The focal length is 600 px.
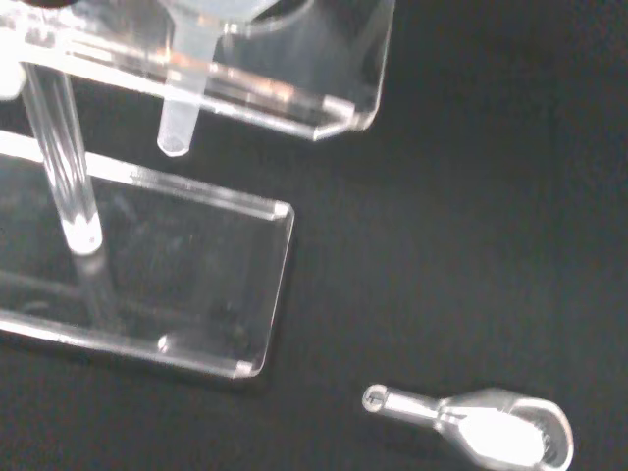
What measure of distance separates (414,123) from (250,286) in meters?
0.159

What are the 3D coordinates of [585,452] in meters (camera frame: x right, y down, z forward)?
(0.139, 0.112, 0.313)

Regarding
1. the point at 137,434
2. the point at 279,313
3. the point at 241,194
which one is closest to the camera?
the point at 137,434

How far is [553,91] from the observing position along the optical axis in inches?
16.94

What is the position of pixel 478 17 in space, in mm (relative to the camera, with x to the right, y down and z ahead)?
(120, -163, 448)

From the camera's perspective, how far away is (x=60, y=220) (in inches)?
12.11

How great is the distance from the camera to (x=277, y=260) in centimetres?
32.4

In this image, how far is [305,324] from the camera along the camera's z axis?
12.27 inches

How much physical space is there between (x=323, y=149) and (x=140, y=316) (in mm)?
147

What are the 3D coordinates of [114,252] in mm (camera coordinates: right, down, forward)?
(-103, 8, 306)

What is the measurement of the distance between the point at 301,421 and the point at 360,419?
29mm

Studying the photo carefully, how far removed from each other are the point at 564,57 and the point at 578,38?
2.7 centimetres

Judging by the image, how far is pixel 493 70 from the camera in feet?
1.401

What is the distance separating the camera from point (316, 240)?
335 millimetres

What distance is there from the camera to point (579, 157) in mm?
407

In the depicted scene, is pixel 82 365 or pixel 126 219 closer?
pixel 82 365

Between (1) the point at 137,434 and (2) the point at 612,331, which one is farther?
(2) the point at 612,331

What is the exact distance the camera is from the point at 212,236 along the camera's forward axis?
0.322 metres

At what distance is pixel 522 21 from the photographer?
1.499 ft

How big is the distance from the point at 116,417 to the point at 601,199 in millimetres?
319

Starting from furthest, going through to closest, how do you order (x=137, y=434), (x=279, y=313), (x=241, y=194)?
(x=241, y=194) > (x=279, y=313) > (x=137, y=434)

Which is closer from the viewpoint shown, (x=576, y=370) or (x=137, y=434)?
(x=137, y=434)

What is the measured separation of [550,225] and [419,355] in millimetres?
129
